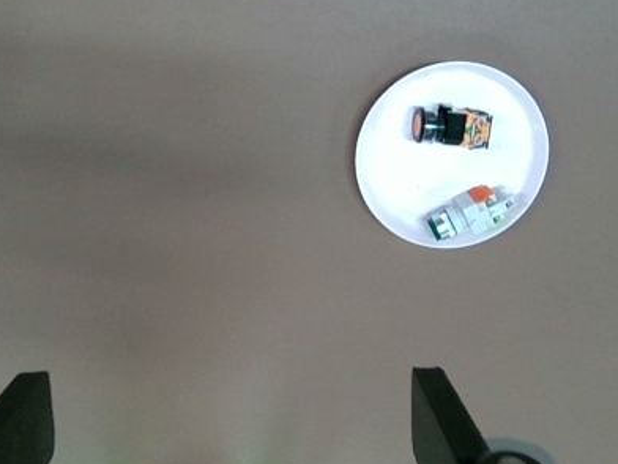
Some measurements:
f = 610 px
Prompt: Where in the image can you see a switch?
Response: (443, 123)

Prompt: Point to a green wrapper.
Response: I can't answer that: there isn't a green wrapper in the photo.

